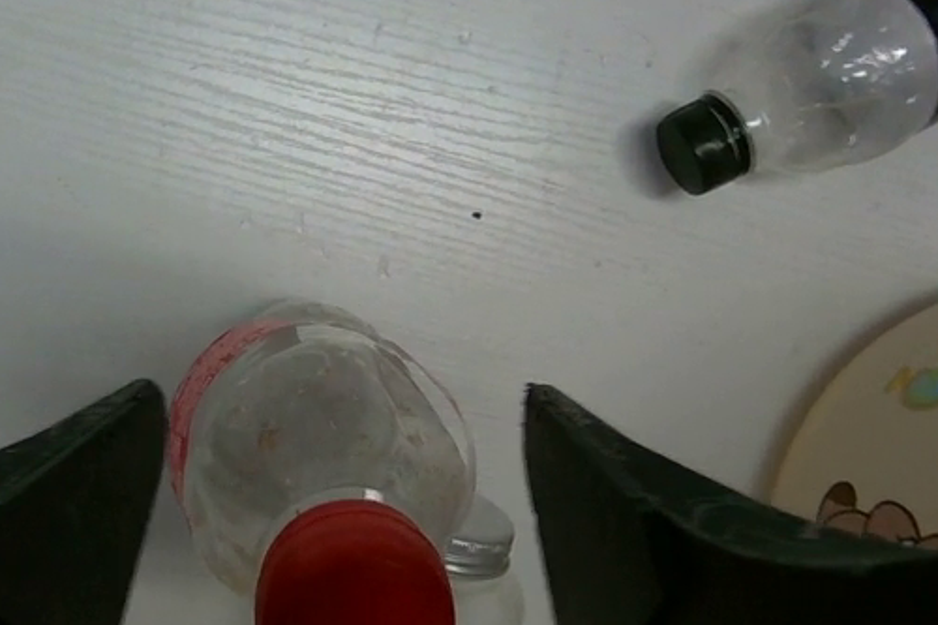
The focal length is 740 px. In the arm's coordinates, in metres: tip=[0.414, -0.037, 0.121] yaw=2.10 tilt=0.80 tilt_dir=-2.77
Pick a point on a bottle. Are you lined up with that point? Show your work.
Bottle: at (875, 60)
Where the gripper would land if it went straight down: (340, 399)
Offset right in the image ≈ 0.168 m
Offset up in the image ≈ 0.088 m
Image right, in the arm's axes = (cos(yaw), sin(yaw)) = (cos(2.10), sin(2.10)) = (-0.505, 0.863)
Image up, in the arm's axes = (-sin(yaw), cos(yaw)) = (-0.863, -0.505)
Move = offset right × image right + offset up × image up = 0.168 × (-0.505, 0.863) + 0.088 × (-0.863, -0.505) = (-0.161, 0.101) m
Target = tip + move = (0.414, -0.037) + (-0.161, 0.101) = (0.253, 0.064) m
Length of the move = √((-0.161)² + 0.101²) = 0.190 m
Lined up (within 0.02 m)? 0.190 ≥ 0.02, so no
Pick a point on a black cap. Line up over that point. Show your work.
Black cap: at (704, 141)
Where the gripper would land if it went straight down: (340, 399)
Offset right in the image ≈ 0.128 m
Offset up in the image ≈ 0.066 m
Image right, in the arm's axes = (cos(yaw), sin(yaw)) = (cos(2.10), sin(2.10)) = (-0.505, 0.863)
Image up, in the arm's axes = (-sin(yaw), cos(yaw)) = (-0.863, -0.505)
Move = offset right × image right + offset up × image up = 0.128 × (-0.505, 0.863) + 0.066 × (-0.863, -0.505) = (-0.122, 0.077) m
Target = tip + move = (0.414, -0.037) + (-0.122, 0.077) = (0.292, 0.040) m
Length of the move = √((-0.122)² + 0.077²) = 0.144 m
Lined up to begin with (within 0.02 m)? 0.144 ≥ 0.02, so no
